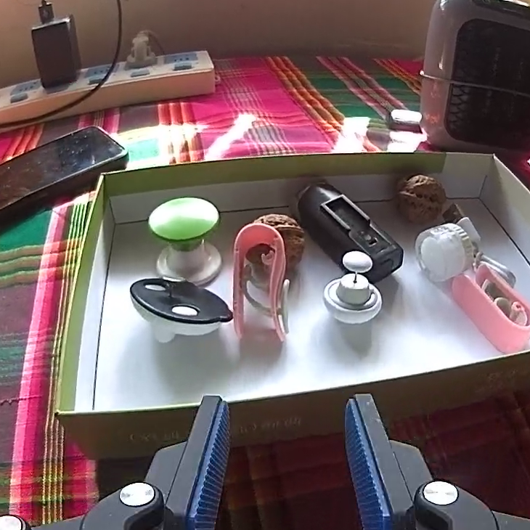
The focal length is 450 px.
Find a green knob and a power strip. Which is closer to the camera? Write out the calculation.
Green knob: at (178, 222), depth ≈ 20.0 cm
Power strip: at (178, 74), depth ≈ 37.2 cm
Depths: 20.0 < 37.2
Answer: green knob
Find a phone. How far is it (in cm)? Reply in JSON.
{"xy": [61, 169], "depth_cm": 27.4}
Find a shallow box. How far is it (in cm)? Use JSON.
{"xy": [130, 392], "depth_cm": 17.1}
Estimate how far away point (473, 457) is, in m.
0.160
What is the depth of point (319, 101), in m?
0.392
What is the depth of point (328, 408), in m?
0.147
